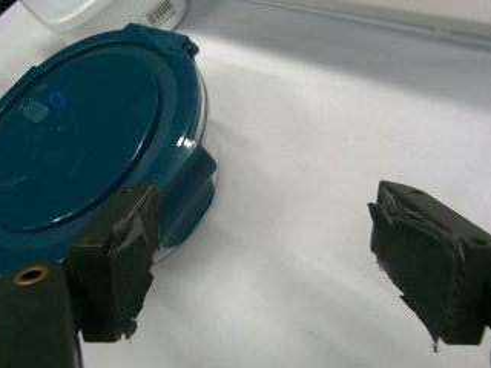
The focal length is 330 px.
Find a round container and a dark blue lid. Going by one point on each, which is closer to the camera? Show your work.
Round container: pixel (75, 19), depth: about 24.1 cm
Dark blue lid: pixel (92, 129), depth: about 16.4 cm
Comparison: 16.4 < 24.1
Answer: dark blue lid
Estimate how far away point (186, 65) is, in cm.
16.3
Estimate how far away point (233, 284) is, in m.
0.177
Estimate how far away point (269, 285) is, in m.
0.171
